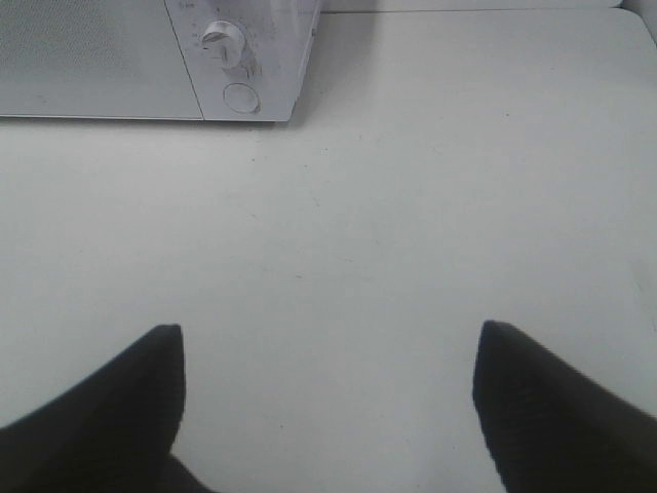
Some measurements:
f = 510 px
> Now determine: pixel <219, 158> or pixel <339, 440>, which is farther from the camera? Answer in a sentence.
That would be pixel <219, 158>.
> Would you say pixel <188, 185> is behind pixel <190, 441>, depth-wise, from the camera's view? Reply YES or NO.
YES
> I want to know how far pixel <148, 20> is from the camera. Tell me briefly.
46 centimeters or so.
